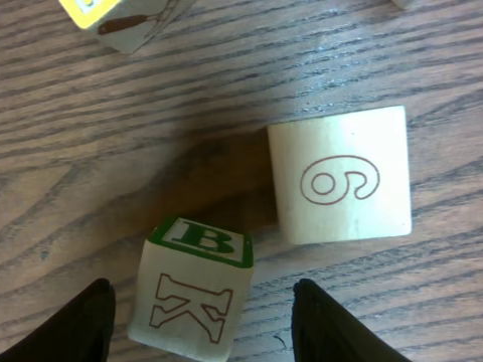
end effector tip to the pale block at <124, 21> distance - 7.9 cm
